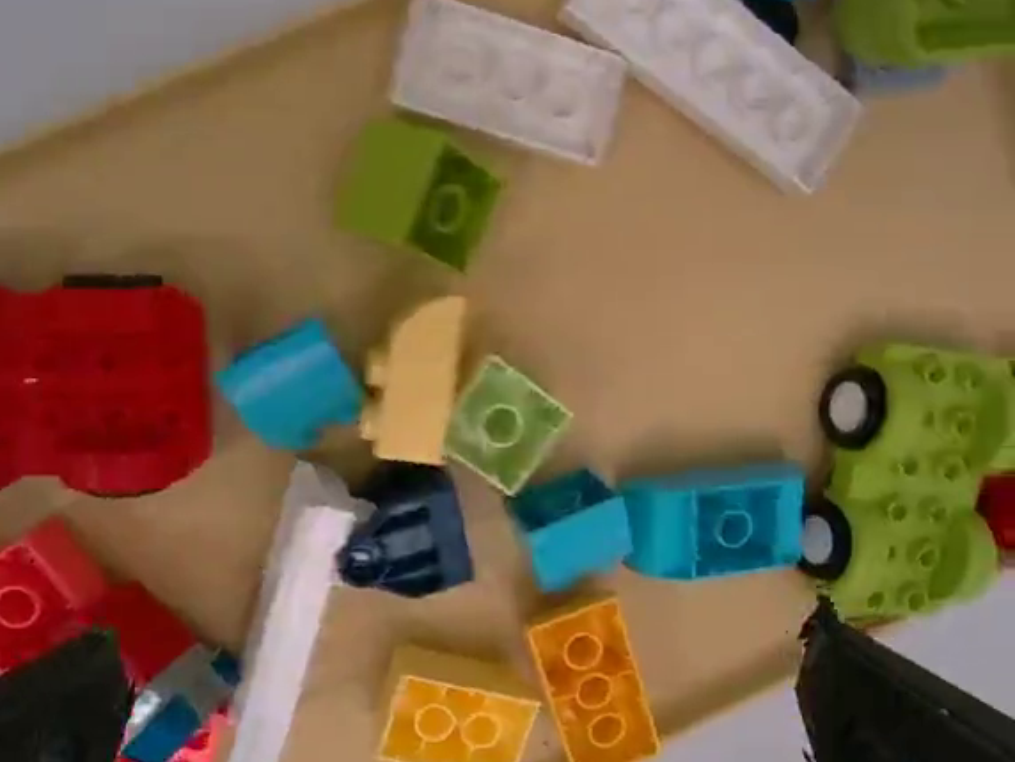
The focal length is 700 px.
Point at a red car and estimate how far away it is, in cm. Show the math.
Position in the image: (39, 389)
Edges: (46, 290), (46, 476)
Span in the image = 476 - 290 = 186 px
Real span ≈ 5.1 cm
Depth = focal length × real span / span in the image = 700 × 5.1 / 186 = 19.2 cm
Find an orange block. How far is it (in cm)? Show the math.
Position in the image: (593, 686)
Edges: (551, 703), (637, 674)
Span in the image = √((637 - 551)² + (703 - 674)²) = 91 px
Real span ≈ 3.1 cm
Depth = focal length × real span / span in the image = 700 × 3.1 / 91 = 23.8 cm
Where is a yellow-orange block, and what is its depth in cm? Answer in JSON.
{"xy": [460, 714], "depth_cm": 22.8}
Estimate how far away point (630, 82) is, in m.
0.217
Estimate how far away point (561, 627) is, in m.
0.230
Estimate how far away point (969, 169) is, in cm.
24.0
